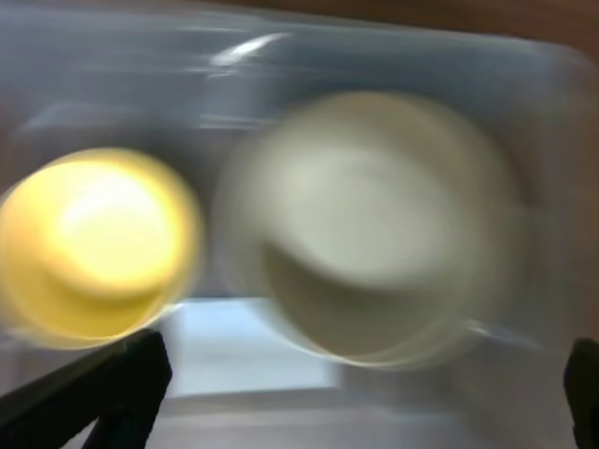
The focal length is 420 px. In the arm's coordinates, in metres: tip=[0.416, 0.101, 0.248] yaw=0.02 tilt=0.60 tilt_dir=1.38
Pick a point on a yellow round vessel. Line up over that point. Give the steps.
Yellow round vessel: pixel (86, 250)
Going straight down, the gripper lands at: (320, 309)
Error right in the picture: about -0.175 m
Error up in the picture: about 0.042 m
Picture right, in the arm's axes = (cos(yaw), sin(yaw)) = (cos(0.02), sin(0.02)) = (1.000, 0.020)
Picture up, in the arm's axes = (-sin(yaw), cos(yaw)) = (-0.020, 1.000)
Move = error right * picture right + error up * picture up = -0.175 * (1.000, 0.020) + 0.042 * (-0.020, 1.000) = (-0.176, 0.039) m
New position = tip + move = (0.416, 0.101) + (-0.176, 0.039) = (0.240, 0.140) m
Length of the move = sqrt((-0.176)^2 + 0.039^2) = 0.180 m
Lined up before moving (within 0.02 m)? 0.180 >= 0.02, so no
